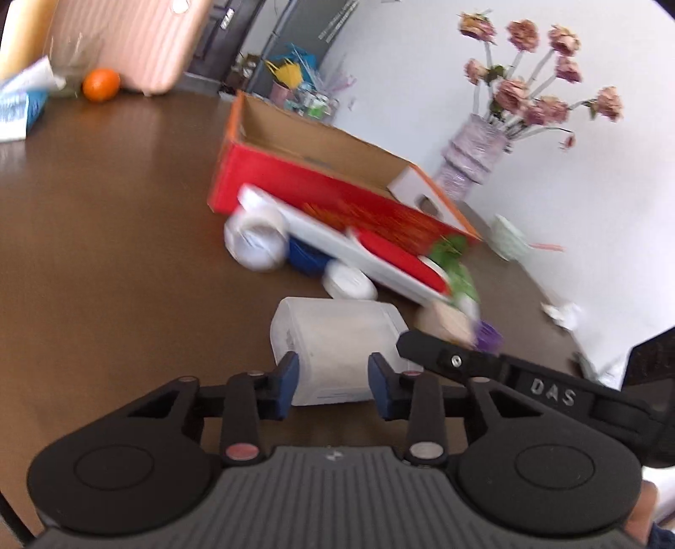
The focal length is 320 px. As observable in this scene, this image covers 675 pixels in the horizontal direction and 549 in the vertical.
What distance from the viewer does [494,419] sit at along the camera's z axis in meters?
0.068

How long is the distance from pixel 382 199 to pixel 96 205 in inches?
10.52

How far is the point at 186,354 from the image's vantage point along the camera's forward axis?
165 mm

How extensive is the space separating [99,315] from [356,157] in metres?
0.450

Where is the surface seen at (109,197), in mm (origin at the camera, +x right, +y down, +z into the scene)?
(-195, -73, 214)

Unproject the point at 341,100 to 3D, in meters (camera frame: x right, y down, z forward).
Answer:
(0.038, -1.247, 1.918)

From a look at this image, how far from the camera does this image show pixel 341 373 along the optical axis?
148 millimetres

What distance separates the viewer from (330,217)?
312 mm

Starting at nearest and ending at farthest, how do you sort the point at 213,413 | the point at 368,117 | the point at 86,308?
the point at 213,413 < the point at 86,308 < the point at 368,117

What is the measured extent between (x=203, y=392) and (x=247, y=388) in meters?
0.017

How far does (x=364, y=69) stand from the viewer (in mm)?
1725

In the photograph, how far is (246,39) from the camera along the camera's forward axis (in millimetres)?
3267

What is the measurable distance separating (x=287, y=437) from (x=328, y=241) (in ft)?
0.536

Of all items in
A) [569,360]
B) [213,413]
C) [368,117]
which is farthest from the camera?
[368,117]

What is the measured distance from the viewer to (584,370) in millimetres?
447

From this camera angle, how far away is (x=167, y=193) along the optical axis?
0.257 meters

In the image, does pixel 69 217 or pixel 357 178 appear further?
pixel 357 178

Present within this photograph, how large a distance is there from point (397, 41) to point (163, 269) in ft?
6.430

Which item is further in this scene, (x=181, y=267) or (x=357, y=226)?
(x=357, y=226)

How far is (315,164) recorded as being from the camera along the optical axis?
1.593 ft

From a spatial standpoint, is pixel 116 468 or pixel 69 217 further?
pixel 69 217

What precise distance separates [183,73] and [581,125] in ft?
3.138

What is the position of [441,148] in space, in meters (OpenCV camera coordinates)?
(0.408, -0.516, 1.099)
